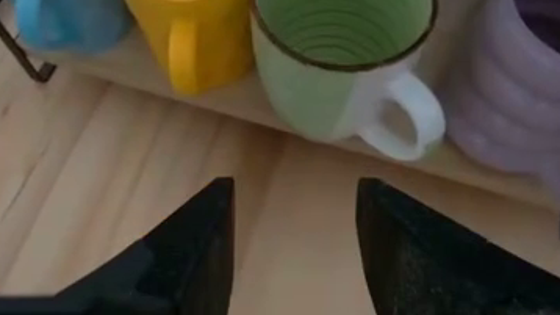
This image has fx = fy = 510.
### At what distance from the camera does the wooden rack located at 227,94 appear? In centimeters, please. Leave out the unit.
33.1

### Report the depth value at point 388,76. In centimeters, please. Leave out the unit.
23.0

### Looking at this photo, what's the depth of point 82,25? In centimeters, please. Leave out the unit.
30.7

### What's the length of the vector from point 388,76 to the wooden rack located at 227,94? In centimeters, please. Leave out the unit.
13.1

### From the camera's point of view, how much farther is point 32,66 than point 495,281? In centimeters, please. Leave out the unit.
30.1

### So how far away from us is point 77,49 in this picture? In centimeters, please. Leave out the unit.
32.7

